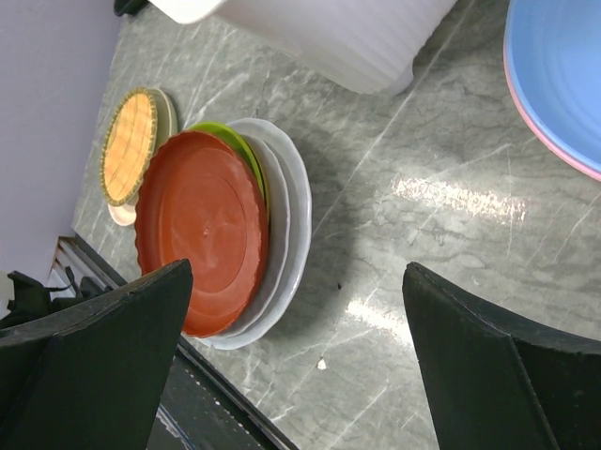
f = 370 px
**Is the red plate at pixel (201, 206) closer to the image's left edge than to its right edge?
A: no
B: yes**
B

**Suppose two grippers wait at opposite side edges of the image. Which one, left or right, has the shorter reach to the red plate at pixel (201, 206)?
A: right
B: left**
B

